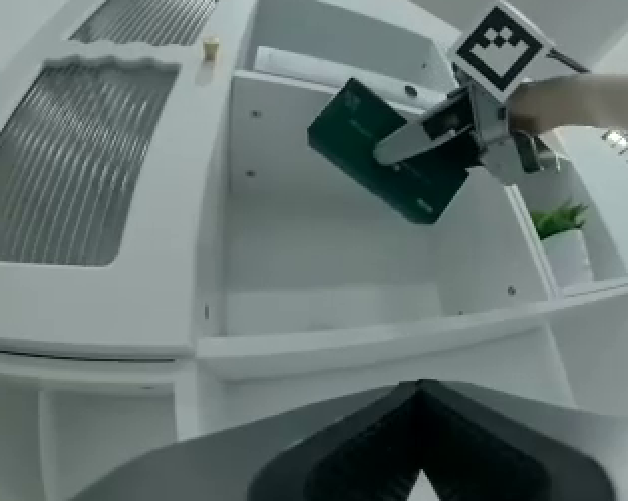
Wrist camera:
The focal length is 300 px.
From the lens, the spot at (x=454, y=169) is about 27.7 centimeters away.
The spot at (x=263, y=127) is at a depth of 43.3 centimeters.
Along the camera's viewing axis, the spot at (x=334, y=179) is 54.7 centimeters out.
